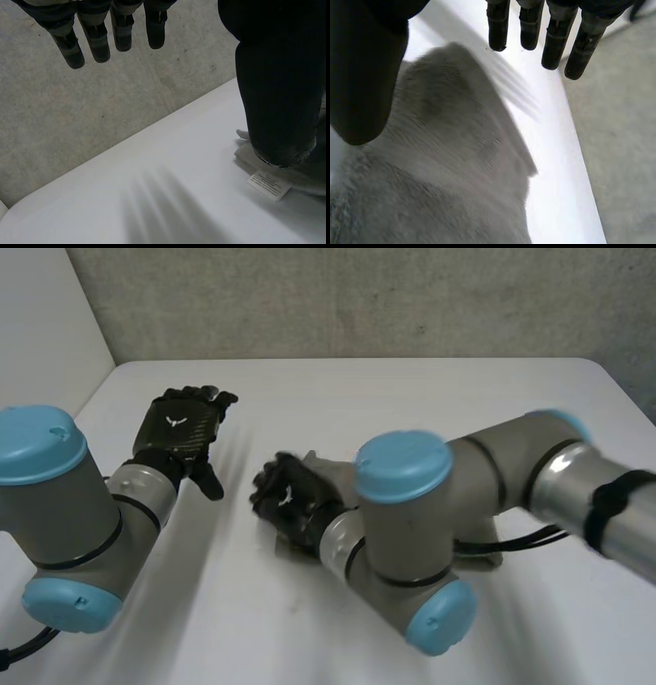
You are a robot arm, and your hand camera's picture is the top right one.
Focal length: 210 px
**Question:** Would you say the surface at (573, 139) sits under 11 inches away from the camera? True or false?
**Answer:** false

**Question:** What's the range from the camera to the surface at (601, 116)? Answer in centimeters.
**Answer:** 65.3 centimeters

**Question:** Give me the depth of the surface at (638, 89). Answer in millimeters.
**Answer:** 612 millimeters

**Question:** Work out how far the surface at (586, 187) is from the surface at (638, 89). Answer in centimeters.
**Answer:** 33.1 centimeters

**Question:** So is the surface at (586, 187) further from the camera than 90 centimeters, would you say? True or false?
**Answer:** false

